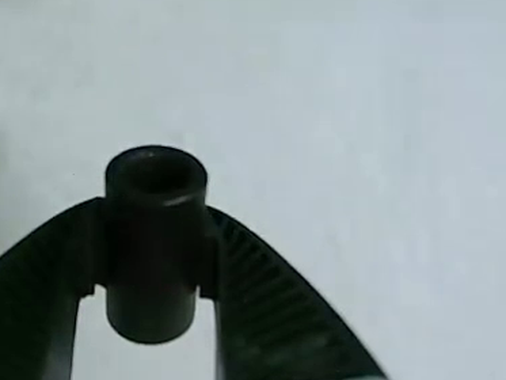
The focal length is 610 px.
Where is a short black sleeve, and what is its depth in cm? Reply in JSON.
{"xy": [153, 240], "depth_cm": 11.9}
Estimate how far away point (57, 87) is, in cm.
25.6
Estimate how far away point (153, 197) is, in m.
0.116
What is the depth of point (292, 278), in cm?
10.7
